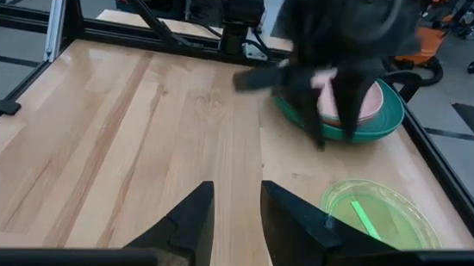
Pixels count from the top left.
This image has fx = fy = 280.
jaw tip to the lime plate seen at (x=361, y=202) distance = 0.374 m
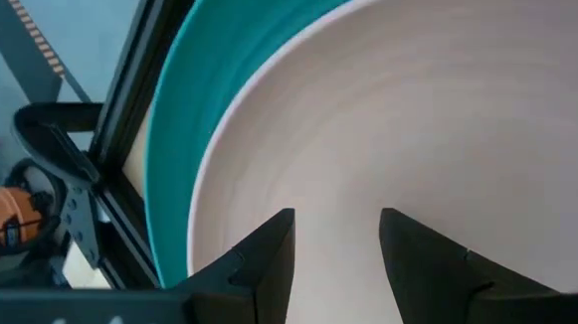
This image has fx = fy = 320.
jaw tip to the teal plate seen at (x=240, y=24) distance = 0.097 m
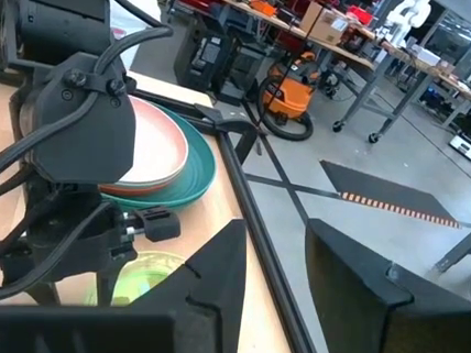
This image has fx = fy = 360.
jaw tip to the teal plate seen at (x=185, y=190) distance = 0.391 m
